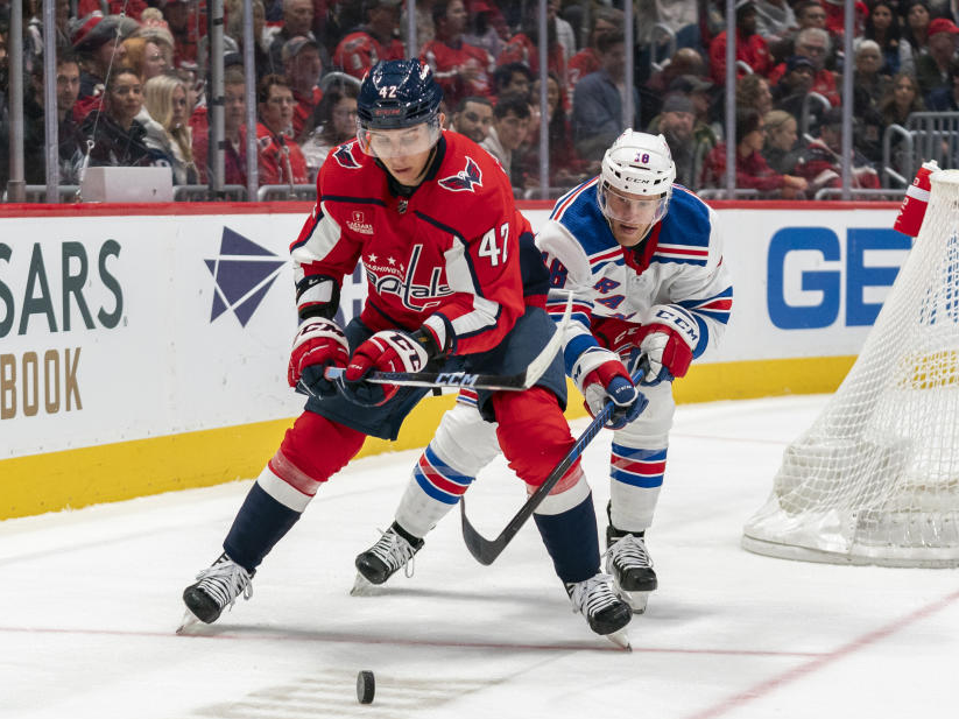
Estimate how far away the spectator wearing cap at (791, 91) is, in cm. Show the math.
Opposite edges: (808, 60), (783, 110)
Actual size ≈ 30.4 cm
Apparent size = √((808 - 783)² + (110 - 60)²) = 56 px
Focal length ≈ 3120 px
Depth = focal length × actual size / apparent size = 3120 × 30.4 / 56 = 1693.7 cm
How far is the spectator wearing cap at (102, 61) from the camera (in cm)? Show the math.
Opposite edges: (129, 17), (76, 118)
Actual size ≈ 39.5 cm
Apparent size = √((129 - 76)² + (118 - 17)²) = 114 px
Depth = focal length × actual size / apparent size = 3120 × 39.5 / 114 = 1081.1 cm
